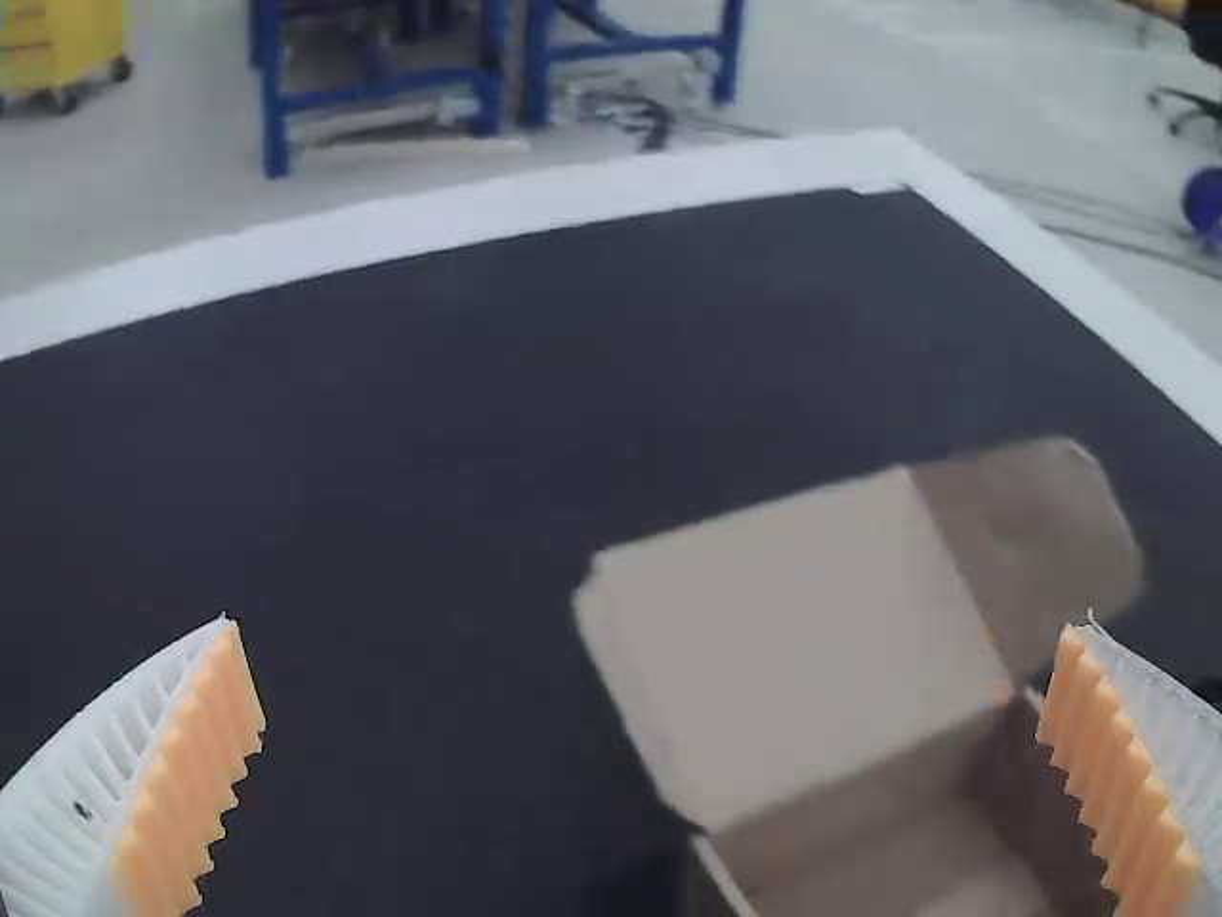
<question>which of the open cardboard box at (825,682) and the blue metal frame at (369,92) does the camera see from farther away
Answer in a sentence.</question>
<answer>Checking the open cardboard box at (825,682) against the blue metal frame at (369,92), the farther from the camera turns out to be the blue metal frame.</answer>
